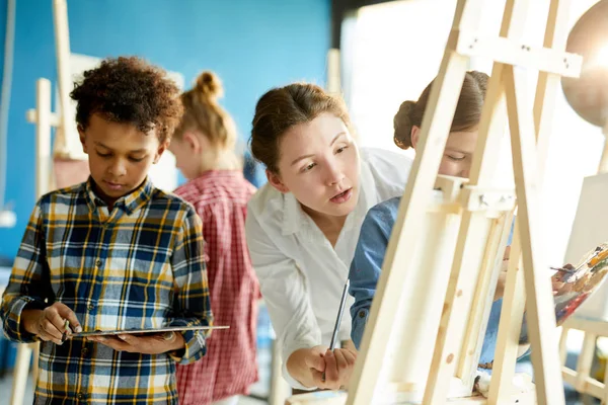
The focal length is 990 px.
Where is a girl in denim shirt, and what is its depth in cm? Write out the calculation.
Location: (391, 207)
Endpoints: (357, 346), (468, 73)
Apparent size = √((468 − 357)² + (346 − 73)²) = 295 px
Actual size ≈ 48.5 cm
Depth = focal length × actual size ÷ apparent size = 990 × 48.5 ÷ 295 = 162.8 cm
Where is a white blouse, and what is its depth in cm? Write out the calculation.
Location: (312, 255)
Endpoints: (284, 375), (367, 148)
Apparent size = √((367 − 284)² + (375 − 148)²) = 242 px
Actual size ≈ 47.9 cm
Depth = focal length × actual size ÷ apparent size = 990 × 47.9 ÷ 242 = 196.0 cm
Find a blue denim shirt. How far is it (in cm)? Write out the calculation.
Location: (373, 268)
Endpoints: (357, 246), (492, 353)
Apparent size = √((492 − 357)² + (353 − 246)²) = 172 px
Actual size ≈ 28.2 cm
Depth = focal length × actual size ÷ apparent size = 990 × 28.2 ÷ 172 = 162.3 cm
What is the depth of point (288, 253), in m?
1.980
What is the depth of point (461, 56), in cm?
137.5
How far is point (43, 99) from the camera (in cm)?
243.6
